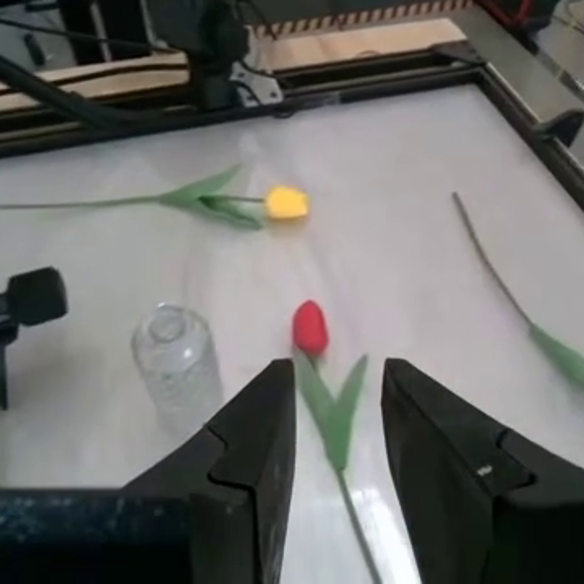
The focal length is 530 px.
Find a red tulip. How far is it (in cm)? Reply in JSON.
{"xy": [310, 330], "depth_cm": 45.7}
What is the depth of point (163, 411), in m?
0.390
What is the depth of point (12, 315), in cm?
37.8
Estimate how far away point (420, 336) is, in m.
0.488
